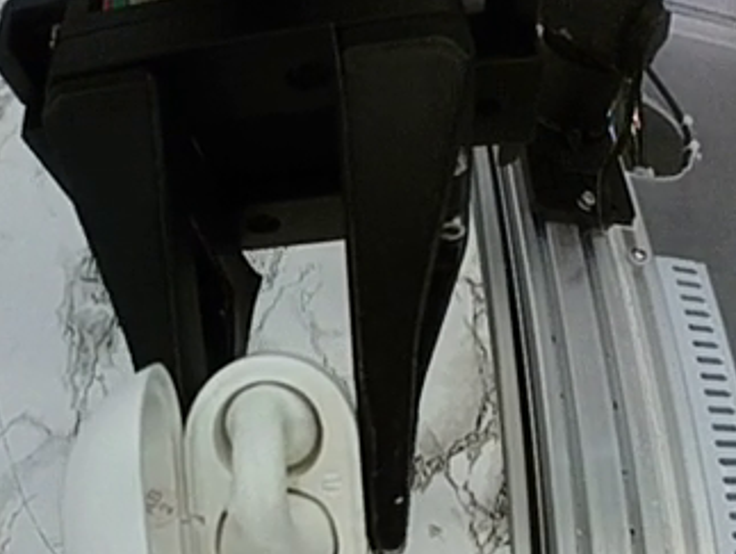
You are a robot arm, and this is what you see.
- the spot at (532, 384) z distance from camera (cm): 38.8
- the spot at (119, 137) vs the spot at (285, 272) farther: spot at (285, 272)
- the spot at (450, 390) range from camera (cm): 37.7
- camera depth of the spot at (169, 181) (cm): 11.6
- camera range to the spot at (201, 432) (cm): 10.0
- the spot at (714, 343) depth (cm): 42.5
- direct distance the spot at (450, 390)–the spot at (169, 181) (cm): 28.0
